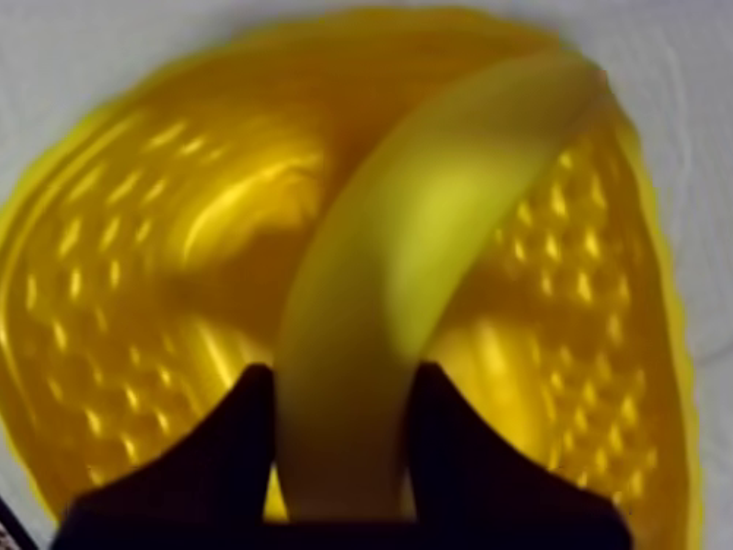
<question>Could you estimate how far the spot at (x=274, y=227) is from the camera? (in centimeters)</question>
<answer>22.3 centimeters</answer>
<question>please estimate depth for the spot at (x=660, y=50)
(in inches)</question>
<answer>9.0 inches</answer>
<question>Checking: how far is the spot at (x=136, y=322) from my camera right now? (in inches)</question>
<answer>7.4 inches</answer>
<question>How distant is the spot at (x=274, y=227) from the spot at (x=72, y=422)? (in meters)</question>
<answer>0.109 meters</answer>
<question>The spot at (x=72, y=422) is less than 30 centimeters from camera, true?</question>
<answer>yep</answer>
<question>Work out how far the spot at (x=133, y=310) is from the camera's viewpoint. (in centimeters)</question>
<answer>18.8 centimeters</answer>
